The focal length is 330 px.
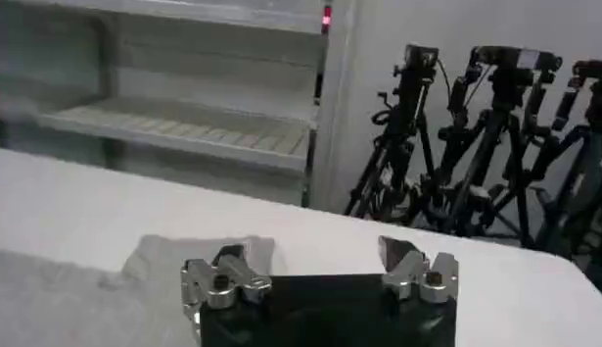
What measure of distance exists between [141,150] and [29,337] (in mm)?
1252

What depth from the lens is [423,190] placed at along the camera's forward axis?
3.266ft

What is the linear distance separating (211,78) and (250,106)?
183 millimetres

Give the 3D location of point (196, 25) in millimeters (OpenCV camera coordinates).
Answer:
(-391, -549, 1224)

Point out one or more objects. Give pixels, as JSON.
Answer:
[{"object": "sleeve", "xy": [178, 255]}]

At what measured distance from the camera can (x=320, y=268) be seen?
40.3cm

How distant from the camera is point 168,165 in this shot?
4.657ft

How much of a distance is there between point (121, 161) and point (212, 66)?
61.6 centimetres

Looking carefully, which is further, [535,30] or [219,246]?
[535,30]

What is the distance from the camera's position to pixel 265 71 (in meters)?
1.23

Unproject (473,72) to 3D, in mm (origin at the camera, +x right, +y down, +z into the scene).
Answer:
(467, -274, 864)

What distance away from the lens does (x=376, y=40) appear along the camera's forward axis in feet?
4.13

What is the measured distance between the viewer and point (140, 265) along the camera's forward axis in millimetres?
379

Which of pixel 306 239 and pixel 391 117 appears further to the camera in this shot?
pixel 391 117

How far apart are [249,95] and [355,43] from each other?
0.46 m

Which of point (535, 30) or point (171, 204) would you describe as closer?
point (171, 204)

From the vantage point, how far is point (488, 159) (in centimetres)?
97.7

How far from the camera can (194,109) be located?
4.271 ft
